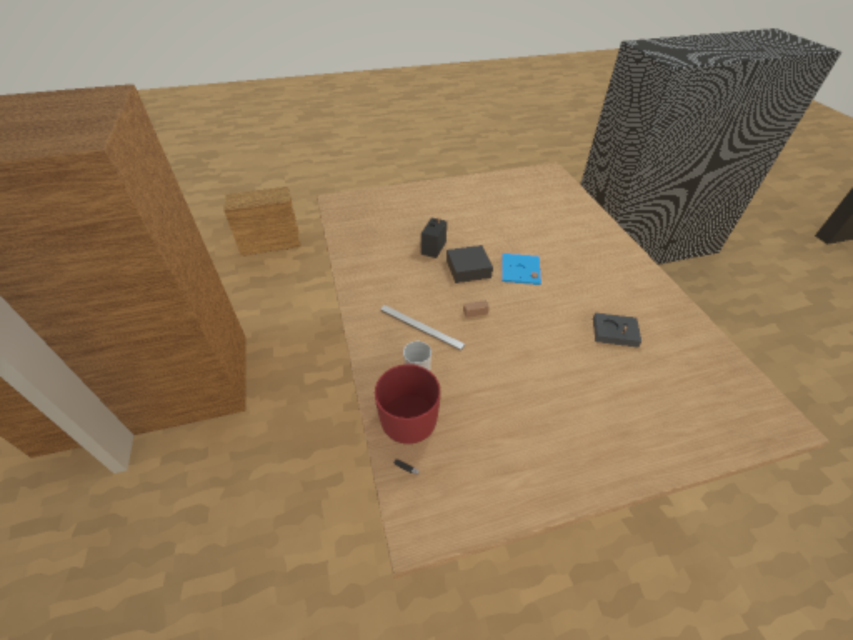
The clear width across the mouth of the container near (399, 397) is 12 centimeters.
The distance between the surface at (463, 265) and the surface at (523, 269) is 18 centimeters.
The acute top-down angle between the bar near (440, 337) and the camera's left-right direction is 33 deg.
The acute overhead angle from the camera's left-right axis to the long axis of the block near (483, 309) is 13 deg.
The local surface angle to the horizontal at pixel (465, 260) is 1 deg.
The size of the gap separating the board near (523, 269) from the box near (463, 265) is 3 centimeters.
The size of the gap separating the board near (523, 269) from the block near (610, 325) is 16 centimeters.
